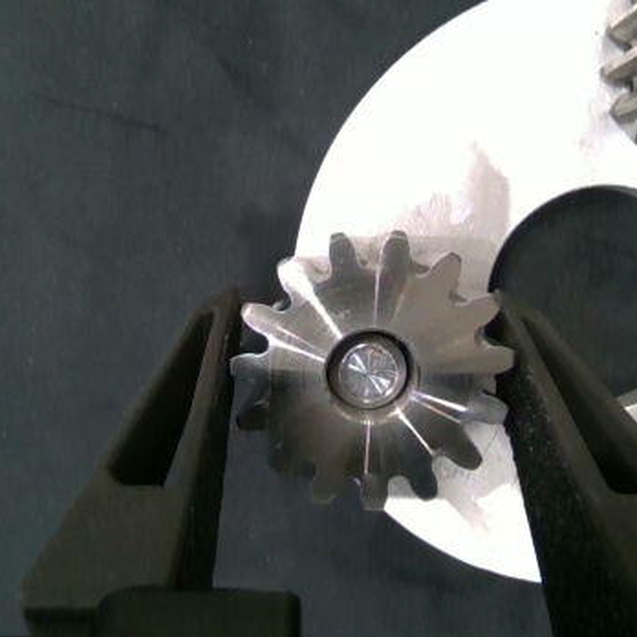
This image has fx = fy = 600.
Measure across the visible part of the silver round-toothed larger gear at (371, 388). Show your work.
Real span ~ 5.4 cm
Endpoints: (368, 245), (375, 508)
Span in pixels = sqrt((375 - 368)**2 + (508 - 245)**2) = 263 px
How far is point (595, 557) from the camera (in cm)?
7.3
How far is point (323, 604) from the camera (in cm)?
15.6
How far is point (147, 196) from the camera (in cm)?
13.9
